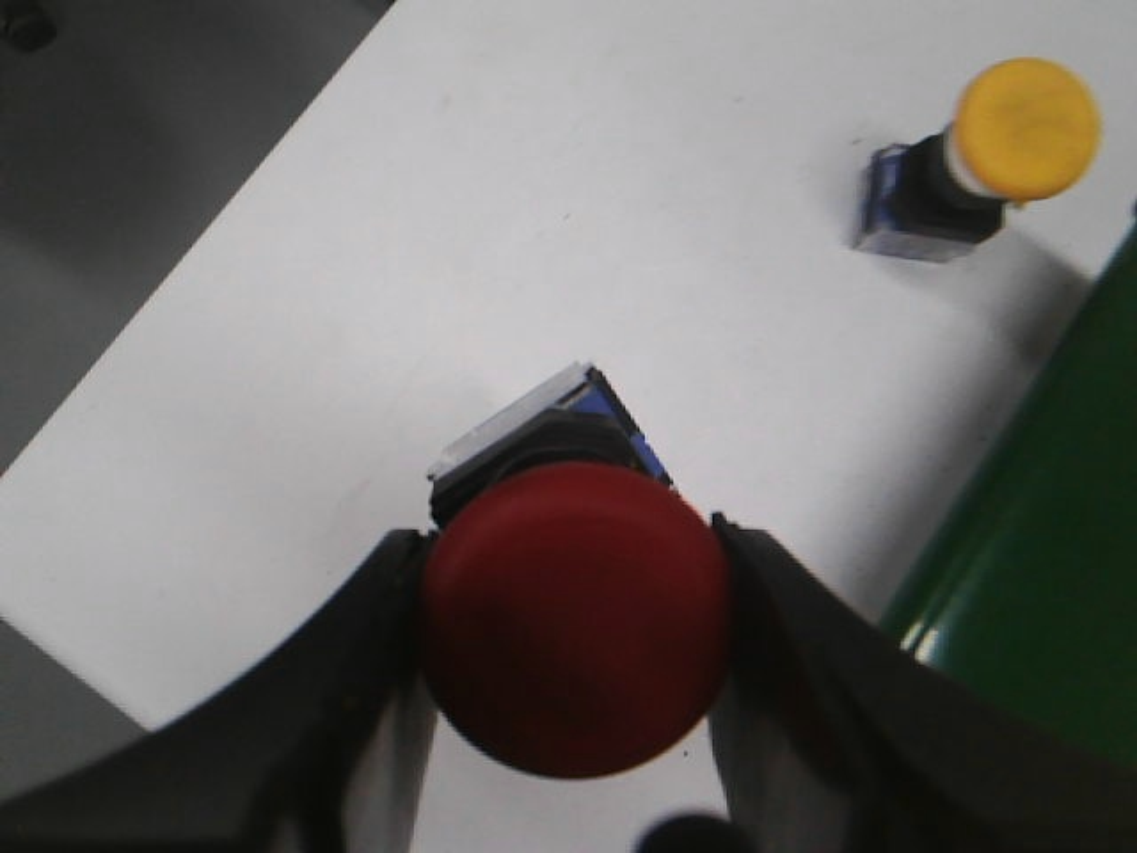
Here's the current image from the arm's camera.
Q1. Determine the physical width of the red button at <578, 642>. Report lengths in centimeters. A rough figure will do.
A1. 3 cm

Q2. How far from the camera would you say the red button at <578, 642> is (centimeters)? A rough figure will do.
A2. 10 cm

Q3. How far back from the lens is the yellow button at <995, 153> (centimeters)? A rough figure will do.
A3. 23 cm

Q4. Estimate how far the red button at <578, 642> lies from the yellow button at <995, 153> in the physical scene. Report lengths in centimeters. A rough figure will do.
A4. 19 cm

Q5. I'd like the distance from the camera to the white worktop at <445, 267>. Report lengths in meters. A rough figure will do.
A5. 0.29 m

